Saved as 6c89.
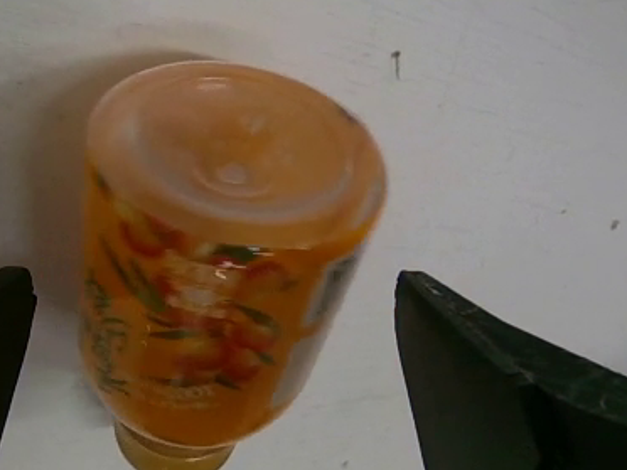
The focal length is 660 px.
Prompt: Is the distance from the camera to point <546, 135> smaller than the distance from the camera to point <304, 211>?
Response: no

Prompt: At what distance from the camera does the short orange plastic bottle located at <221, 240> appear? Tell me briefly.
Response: Close to 11.4 centimetres.

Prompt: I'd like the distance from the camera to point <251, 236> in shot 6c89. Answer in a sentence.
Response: It's roughly 11.6 centimetres from the lens.

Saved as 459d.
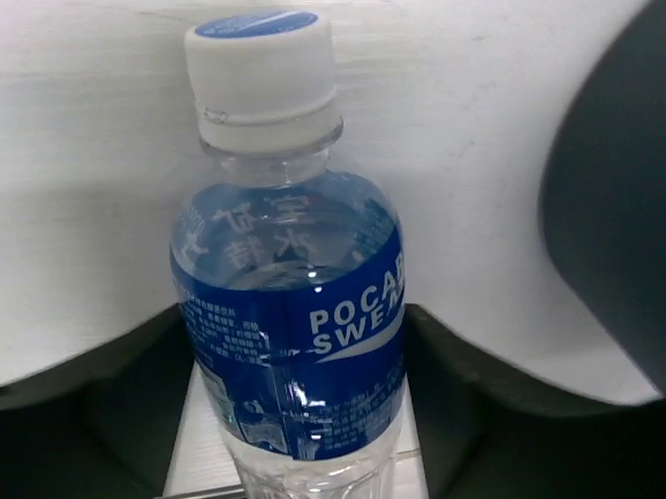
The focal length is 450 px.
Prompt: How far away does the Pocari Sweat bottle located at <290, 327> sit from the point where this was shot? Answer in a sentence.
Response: Its depth is about 10.5 centimetres.

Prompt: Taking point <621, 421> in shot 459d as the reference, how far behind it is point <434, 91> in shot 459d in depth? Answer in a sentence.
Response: Point <434, 91> in shot 459d sits 9.6 centimetres further back.

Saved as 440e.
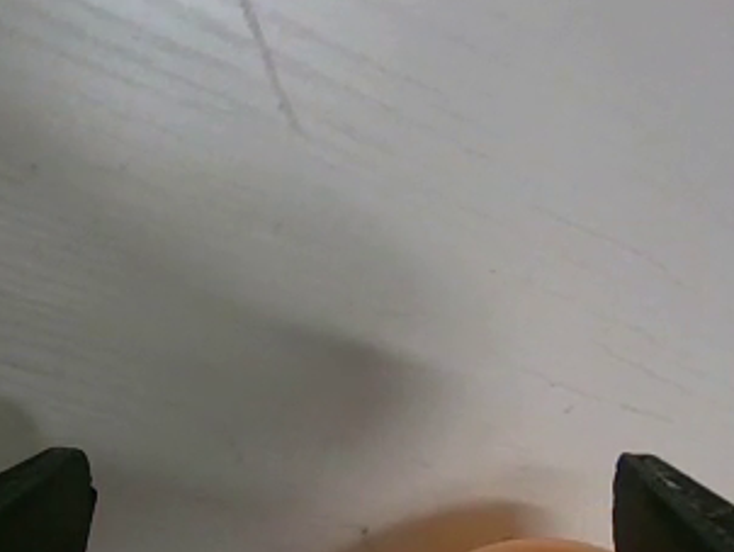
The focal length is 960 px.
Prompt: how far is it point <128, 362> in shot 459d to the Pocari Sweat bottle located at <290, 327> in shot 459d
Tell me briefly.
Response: About 3.6 centimetres.

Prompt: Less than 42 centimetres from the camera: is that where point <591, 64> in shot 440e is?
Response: yes

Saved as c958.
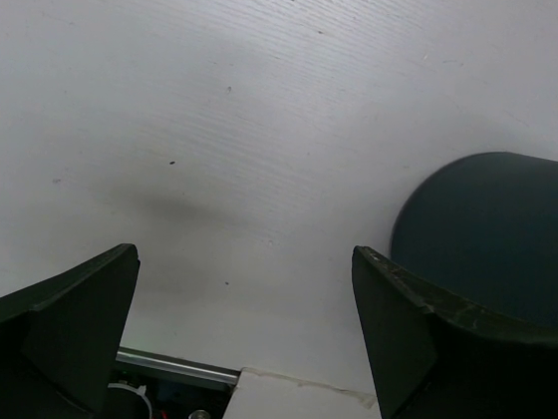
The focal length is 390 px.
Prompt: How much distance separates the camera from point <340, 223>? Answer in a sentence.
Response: The camera is 32.6 centimetres from point <340, 223>.

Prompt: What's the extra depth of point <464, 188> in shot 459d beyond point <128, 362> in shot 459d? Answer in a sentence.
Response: The gap is 6.9 centimetres.

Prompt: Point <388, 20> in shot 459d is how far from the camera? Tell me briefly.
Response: 12.3 centimetres from the camera.

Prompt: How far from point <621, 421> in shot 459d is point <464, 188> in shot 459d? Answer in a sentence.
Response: My estimate is 12.6 centimetres.

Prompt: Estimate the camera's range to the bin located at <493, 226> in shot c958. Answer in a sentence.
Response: It's about 23.9 centimetres away.

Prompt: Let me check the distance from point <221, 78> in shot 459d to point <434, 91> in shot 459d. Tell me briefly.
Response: roughly 6.4 centimetres

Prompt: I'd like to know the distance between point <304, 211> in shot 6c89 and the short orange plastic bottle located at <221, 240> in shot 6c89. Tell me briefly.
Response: Estimated: 1.8 centimetres.

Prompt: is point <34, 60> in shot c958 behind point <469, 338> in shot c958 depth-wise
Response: yes

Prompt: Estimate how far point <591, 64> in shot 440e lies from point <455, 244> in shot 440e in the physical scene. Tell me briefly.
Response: approx 4.3 centimetres

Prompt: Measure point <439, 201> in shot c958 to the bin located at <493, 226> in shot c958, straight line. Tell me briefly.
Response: Approximately 6.1 centimetres.

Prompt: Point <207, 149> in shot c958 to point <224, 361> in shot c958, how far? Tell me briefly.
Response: Looks like 19.7 centimetres.

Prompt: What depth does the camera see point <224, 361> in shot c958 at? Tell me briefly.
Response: 35.6 centimetres, roughly.

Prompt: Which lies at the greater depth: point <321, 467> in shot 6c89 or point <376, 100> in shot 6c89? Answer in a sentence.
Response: My answer is point <321, 467> in shot 6c89.

